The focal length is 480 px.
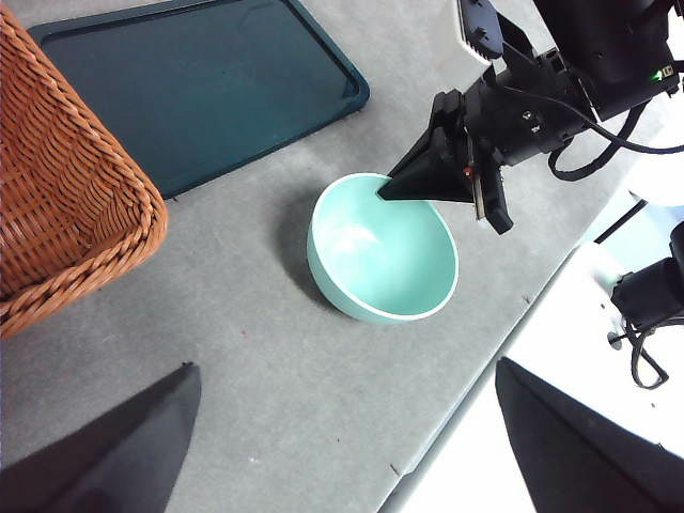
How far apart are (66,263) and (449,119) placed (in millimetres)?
274

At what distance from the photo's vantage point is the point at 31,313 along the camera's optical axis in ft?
0.753

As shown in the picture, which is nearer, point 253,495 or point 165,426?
point 165,426

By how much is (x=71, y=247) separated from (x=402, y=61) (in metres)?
0.407

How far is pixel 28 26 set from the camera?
364mm

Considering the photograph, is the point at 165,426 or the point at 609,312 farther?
the point at 609,312

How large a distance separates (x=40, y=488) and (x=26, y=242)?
269mm

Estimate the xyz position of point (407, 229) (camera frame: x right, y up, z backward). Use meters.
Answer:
(0.049, 0.024, -0.407)

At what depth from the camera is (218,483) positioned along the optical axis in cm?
28.9

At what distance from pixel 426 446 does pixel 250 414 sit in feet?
0.445

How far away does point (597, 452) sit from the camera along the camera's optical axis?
0.258 feet

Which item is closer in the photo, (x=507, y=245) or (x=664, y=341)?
(x=507, y=245)

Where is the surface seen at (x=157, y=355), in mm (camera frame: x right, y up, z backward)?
(-120, -61, -305)

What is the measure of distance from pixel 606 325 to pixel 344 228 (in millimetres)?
302

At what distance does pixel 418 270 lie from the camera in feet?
1.309

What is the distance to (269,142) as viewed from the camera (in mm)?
413

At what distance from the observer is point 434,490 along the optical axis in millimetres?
346

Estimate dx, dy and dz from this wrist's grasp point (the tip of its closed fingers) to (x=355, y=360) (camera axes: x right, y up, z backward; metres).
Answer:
(0.003, -0.048, -0.241)

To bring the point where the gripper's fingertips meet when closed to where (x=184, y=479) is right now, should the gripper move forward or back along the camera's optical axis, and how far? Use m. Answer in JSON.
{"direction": "forward", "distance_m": 0.159}

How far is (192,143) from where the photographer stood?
38.0 cm

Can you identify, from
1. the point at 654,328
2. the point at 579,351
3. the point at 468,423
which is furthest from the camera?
the point at 654,328

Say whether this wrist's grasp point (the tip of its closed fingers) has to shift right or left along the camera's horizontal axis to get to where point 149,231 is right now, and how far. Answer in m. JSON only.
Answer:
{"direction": "left", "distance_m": 0.113}

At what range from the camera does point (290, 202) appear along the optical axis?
40.1 centimetres

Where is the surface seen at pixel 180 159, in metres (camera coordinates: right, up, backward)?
(-0.129, 0.074, -0.368)

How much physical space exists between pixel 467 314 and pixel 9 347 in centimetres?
33.6

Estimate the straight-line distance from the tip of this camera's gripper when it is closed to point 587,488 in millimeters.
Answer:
57

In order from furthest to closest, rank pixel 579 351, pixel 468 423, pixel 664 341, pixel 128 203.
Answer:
pixel 664 341
pixel 579 351
pixel 468 423
pixel 128 203
